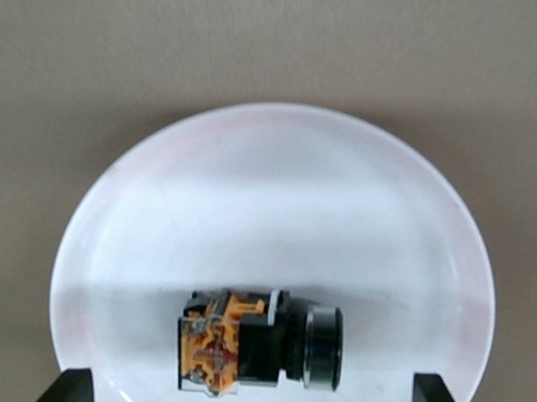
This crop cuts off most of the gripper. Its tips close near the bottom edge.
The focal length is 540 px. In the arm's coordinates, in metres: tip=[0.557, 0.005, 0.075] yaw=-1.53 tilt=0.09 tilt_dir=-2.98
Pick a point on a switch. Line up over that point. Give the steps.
Switch: pixel (255, 342)
Spot straight below the gripper: (264, 307)
Gap right in the picture ~ -0.003 m
Gap up in the picture ~ -0.011 m
Picture right, in the arm's axes = (cos(yaw), sin(yaw)) = (cos(-1.53), sin(-1.53)) = (0.041, -0.999)
Picture up, in the arm's axes = (-sin(yaw), cos(yaw)) = (0.999, 0.041)
Move = gap right * picture right + gap up * picture up = -0.003 * (0.041, -0.999) + (-0.011) * (0.999, 0.041) = (-0.011, 0.003) m
Target = tip + move = (0.557, 0.005) + (-0.011, 0.003) = (0.546, 0.008) m
Distance to move = sqrt((-0.011)**2 + 0.003**2) = 0.011 m
Lined up to begin with (within 0.02 m)? 0.011 < 0.02, so yes
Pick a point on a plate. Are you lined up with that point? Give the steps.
Plate: pixel (262, 186)
Spot straight below the gripper: (264, 307)
Gap right in the picture ~ 0.000 m
Gap up in the picture ~ 0.047 m
Picture right, in the arm's axes = (cos(yaw), sin(yaw)) = (cos(-1.53), sin(-1.53)) = (0.041, -0.999)
Picture up, in the arm's axes = (-sin(yaw), cos(yaw)) = (0.999, 0.041)
Move = gap right * picture right + gap up * picture up = 0.000 * (0.041, -0.999) + 0.047 * (0.999, 0.041) = (0.047, 0.002) m
Target = tip + move = (0.557, 0.005) + (0.047, 0.002) = (0.604, 0.007) m
Distance to move = sqrt(0.047**2 + 0.002**2) = 0.047 m
Lined up (within 0.02 m)? 0.047 >= 0.02, so no
